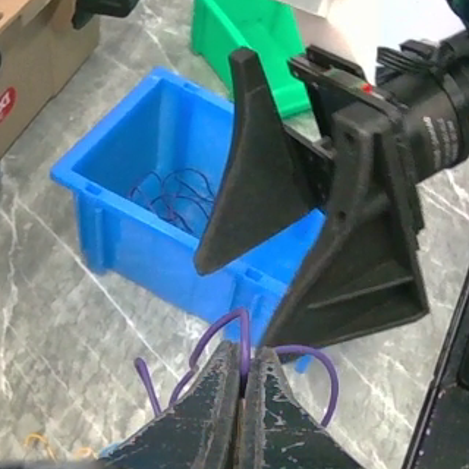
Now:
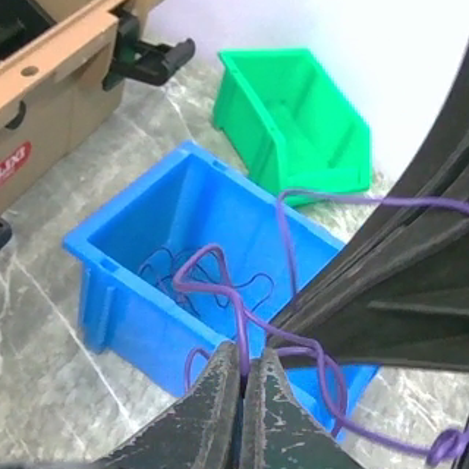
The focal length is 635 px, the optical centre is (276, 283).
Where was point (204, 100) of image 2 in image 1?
[181, 28]
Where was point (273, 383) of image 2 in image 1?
on the gripper
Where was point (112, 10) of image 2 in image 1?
out of view
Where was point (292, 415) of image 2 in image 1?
on the gripper
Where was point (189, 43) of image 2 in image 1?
out of view
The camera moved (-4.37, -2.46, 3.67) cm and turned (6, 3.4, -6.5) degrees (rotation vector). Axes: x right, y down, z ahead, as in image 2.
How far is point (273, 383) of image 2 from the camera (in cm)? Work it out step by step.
Match in image 1: it moves with the camera, so can't triangulate
Depth ≈ 11.4 cm
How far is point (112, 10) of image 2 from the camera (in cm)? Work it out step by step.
Match in image 1: out of view, so can't triangulate
Depth ≈ 50.9 cm
